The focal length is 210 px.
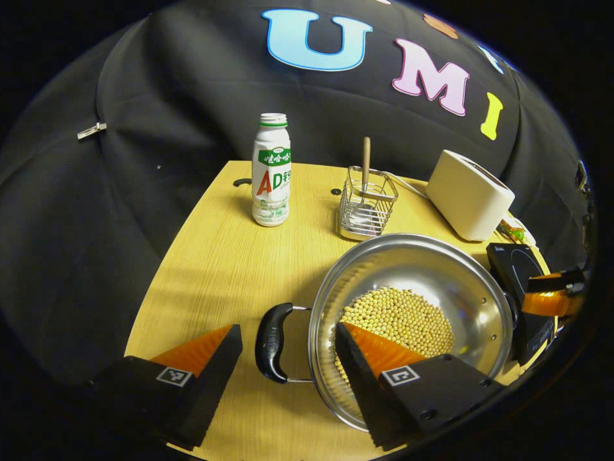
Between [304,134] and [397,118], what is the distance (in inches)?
13.02

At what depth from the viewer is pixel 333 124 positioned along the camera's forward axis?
0.56 metres

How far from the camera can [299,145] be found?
606mm

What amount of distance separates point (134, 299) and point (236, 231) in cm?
51.3

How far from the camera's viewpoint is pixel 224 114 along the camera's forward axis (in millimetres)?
471

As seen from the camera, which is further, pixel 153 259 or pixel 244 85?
pixel 153 259

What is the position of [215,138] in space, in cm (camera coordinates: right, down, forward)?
(-26.4, -31.2, 51.6)

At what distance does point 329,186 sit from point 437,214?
30.3 cm

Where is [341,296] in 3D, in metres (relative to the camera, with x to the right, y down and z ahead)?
(0.040, 0.085, 0.222)

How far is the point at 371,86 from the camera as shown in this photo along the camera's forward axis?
18.35 inches

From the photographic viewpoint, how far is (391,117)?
1.802 feet

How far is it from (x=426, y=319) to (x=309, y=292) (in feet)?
0.56

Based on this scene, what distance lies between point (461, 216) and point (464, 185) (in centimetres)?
8.2

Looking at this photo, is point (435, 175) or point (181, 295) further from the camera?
point (435, 175)

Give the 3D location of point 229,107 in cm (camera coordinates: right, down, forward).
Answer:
(-20.9, -39.7, 45.9)

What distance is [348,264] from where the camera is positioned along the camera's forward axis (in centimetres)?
20.9

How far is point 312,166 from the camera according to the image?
22.76 inches

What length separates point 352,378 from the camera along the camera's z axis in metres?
0.09

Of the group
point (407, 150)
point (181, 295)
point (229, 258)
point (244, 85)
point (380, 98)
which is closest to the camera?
point (181, 295)

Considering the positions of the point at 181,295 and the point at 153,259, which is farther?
the point at 153,259

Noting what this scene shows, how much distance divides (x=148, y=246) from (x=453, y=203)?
2.950 ft

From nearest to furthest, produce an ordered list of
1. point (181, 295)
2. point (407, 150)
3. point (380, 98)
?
1. point (181, 295)
2. point (380, 98)
3. point (407, 150)

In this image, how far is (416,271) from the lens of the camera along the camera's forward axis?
26.1 centimetres
